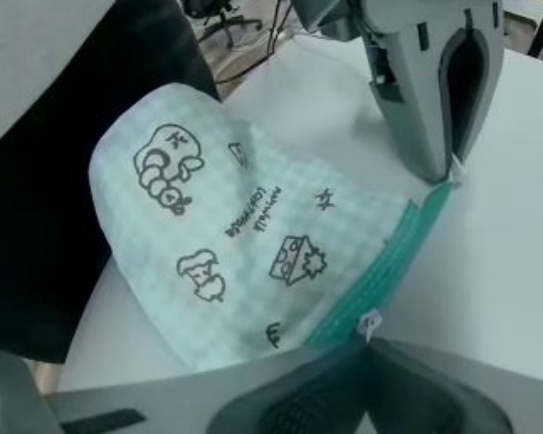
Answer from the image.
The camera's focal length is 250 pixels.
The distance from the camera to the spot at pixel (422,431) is 5.9 centimetres.
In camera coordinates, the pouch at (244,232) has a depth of 13.1 centimetres.
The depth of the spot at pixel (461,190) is 14.0 centimetres.
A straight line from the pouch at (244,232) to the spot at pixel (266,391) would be 7.6 centimetres long.
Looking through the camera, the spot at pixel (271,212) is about 14.6 centimetres away.
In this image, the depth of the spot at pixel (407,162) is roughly 16.1 centimetres.
